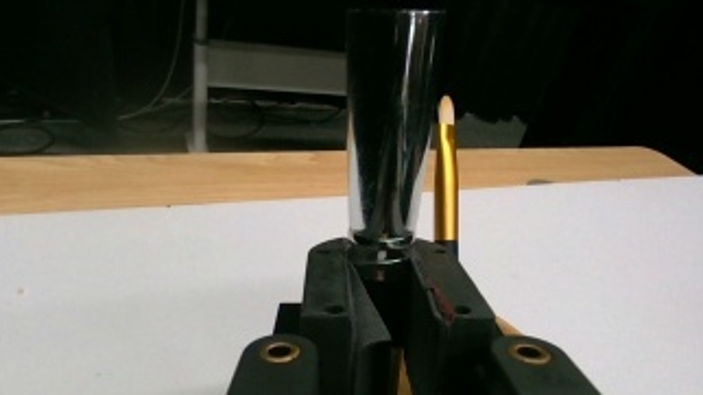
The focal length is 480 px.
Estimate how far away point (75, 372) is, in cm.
19.6
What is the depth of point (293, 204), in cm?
31.5
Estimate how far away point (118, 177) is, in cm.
33.0
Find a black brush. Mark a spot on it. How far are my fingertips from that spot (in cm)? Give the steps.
Where the fingertips would meet: at (370, 289), depth ≈ 11.4 cm
Black brush: at (394, 127), depth ≈ 8.9 cm
Ahead = object depth - fingertip depth = 8.9 - 11.4 = -2.5 cm
Right of the fingertips ≈ 0.2 cm
Down from the fingertips ≈ -3.2 cm
Distance = √(ahead² + right² + down²) = √((-2.5)² + 0.2² + (-3.2)²) = 4.1 cm
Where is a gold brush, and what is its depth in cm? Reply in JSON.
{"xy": [446, 175], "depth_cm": 13.6}
